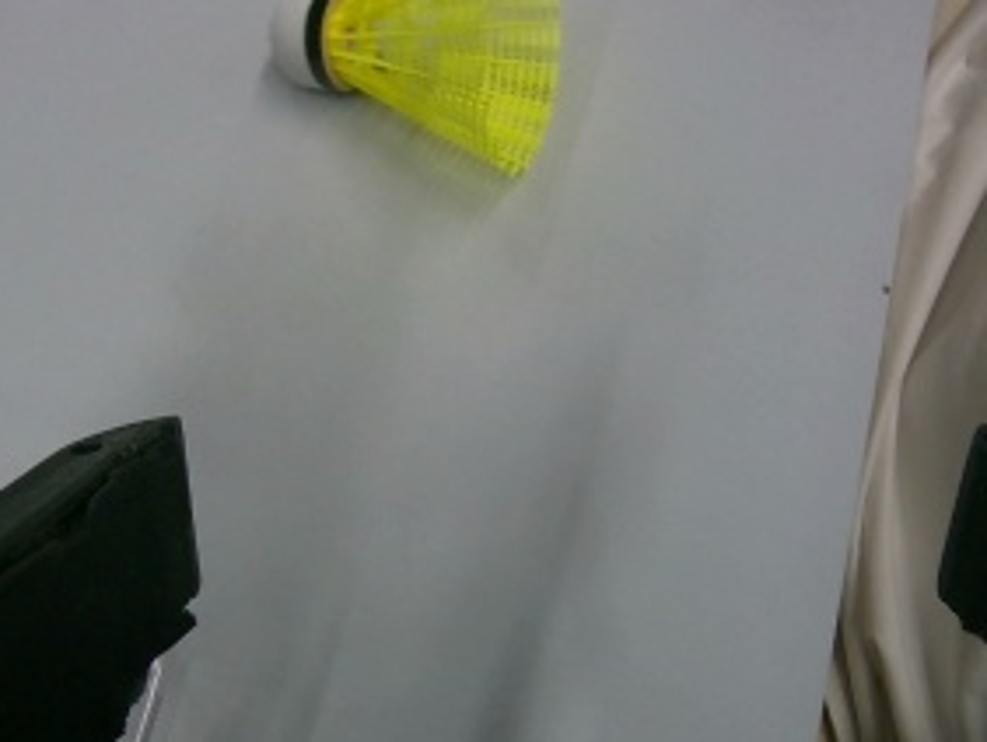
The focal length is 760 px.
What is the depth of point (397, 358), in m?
0.21
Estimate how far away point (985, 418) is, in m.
0.22
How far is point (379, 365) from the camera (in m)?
0.21
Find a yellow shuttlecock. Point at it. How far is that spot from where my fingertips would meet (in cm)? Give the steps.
Where the fingertips would meet: pixel (566, 464), depth ≈ 11.2 cm
Yellow shuttlecock: pixel (453, 61), depth ≈ 20.3 cm
Ahead = object depth - fingertip depth = 20.3 - 11.2 = 9.1 cm
Right of the fingertips ≈ -2.2 cm
Down from the fingertips ≈ -10.3 cm
Straight-line distance = √(ahead² + right² + down²) = √(9.1² + (-2.2)² + (-10.3)²) = 13.9 cm
